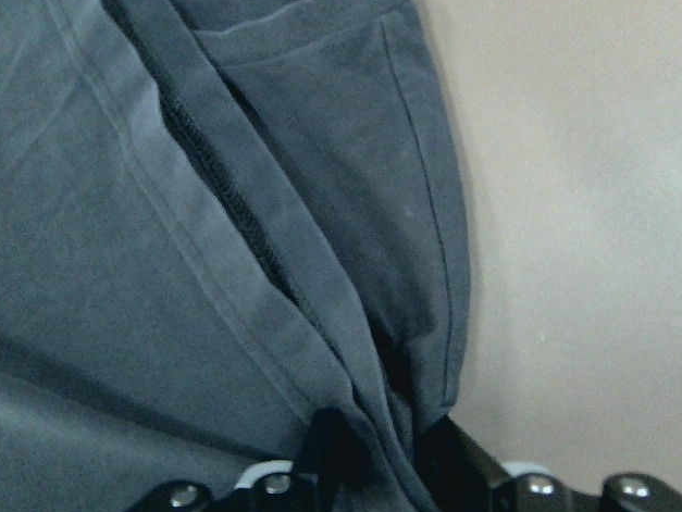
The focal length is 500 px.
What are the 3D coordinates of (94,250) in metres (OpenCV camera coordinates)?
(-0.093, -0.002, 0.189)

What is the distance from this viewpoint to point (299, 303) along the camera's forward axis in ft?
0.57

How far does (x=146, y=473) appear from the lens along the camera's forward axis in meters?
0.17

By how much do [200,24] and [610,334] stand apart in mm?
190

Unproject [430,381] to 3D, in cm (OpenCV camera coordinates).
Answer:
(2.8, 4.0, 16.0)

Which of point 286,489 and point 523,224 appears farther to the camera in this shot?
point 523,224

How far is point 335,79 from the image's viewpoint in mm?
189

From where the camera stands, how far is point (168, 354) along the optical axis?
178mm

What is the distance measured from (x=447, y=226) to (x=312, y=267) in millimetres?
48

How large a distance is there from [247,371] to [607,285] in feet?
0.41

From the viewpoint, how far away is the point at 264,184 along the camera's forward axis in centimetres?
18.4

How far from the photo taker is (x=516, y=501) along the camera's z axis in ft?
0.33

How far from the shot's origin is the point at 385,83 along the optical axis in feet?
0.61

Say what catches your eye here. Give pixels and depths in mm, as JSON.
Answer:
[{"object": "hem", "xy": [321, 322], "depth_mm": 169}]

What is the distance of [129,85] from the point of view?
19.9 cm

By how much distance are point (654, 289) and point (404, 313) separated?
8.1 centimetres

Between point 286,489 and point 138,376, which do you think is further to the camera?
point 138,376
